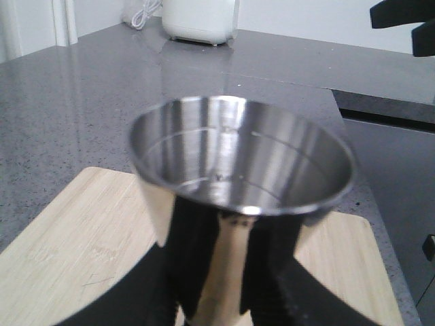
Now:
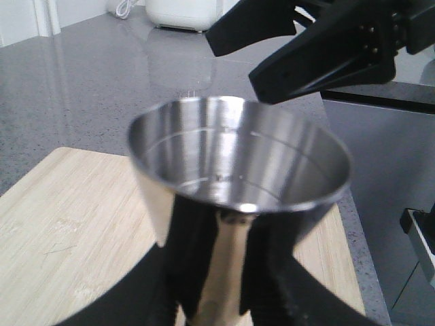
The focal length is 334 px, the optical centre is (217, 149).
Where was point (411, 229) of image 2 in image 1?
[433, 255]
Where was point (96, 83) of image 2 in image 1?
[116, 96]
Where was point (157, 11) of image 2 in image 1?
[172, 23]
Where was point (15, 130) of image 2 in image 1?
[40, 145]
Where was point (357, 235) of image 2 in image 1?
[395, 269]
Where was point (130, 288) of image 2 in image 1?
on the gripper
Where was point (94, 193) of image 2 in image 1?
[127, 218]
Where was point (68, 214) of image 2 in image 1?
[103, 242]
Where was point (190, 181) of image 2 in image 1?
moved
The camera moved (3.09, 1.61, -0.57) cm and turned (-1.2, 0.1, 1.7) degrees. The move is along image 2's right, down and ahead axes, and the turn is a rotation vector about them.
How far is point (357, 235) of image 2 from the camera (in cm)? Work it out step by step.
Same point in image 1: (395, 269)
Lens distortion: small
Without the rotation = (395, 269) rotated by (1.2, -0.1, -1.7) degrees = (396, 256)
Disparity in x = 396 - 357 = 39 px
Pixels from centre = 396 - 217 = 179 px
Depth = (focal length * move right - pixels from centre * move ahead) / disparity = (334 * 3.09 - 179 * (-0.57)) / 39 = (1032.06 - (-102.03)) / 39 = 1134.09 / 39 = 29.1 cm
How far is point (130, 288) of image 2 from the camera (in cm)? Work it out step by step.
Same point in image 1: it moves with the camera, so can't triangulate
Estimated depth ~ 6.9 cm
